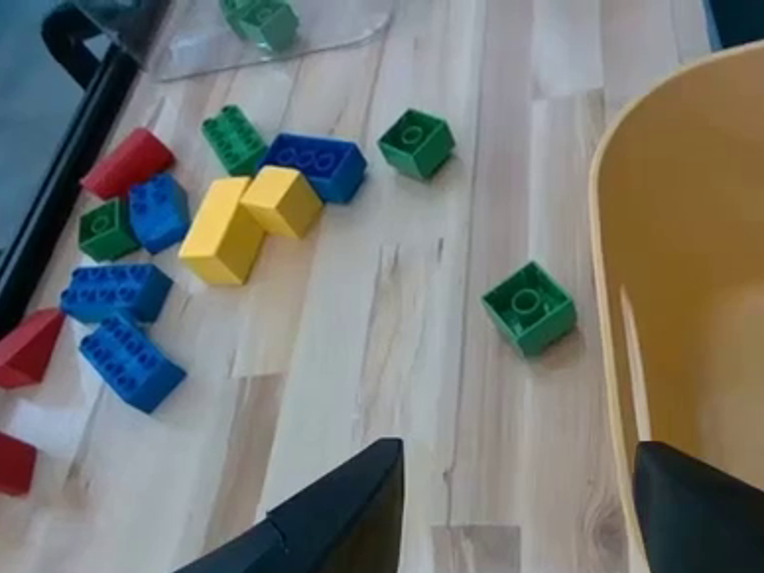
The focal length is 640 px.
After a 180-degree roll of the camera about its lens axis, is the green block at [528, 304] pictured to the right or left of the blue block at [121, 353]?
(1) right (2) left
2
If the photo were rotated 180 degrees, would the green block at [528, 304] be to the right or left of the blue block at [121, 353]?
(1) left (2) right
1
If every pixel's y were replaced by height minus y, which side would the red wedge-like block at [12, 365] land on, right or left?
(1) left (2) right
1
